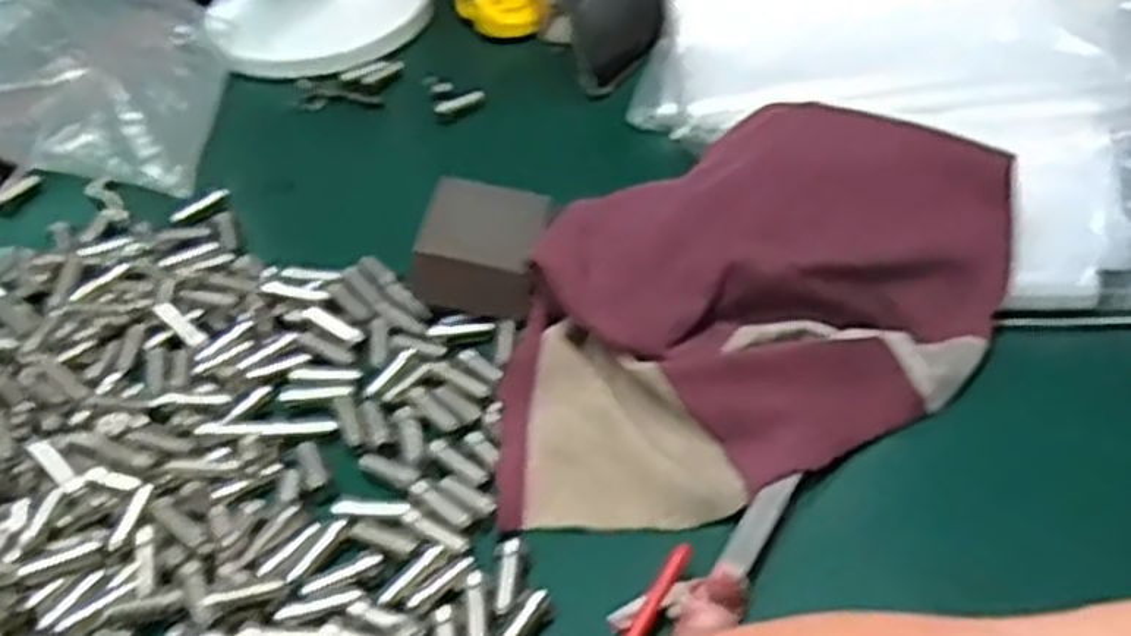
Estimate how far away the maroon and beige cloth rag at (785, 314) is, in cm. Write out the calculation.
Edges: (499, 440), (1010, 179)
Actual span ≈ 22.4 cm
Span in the image = √((1010 − 499)² + (440 − 179)²) = 574 px
Focal length ≈ 1160 px
Distance from the camera = focal length × actual span ÷ span in the image = 1160 × 22.4 ÷ 574 = 45.3 cm
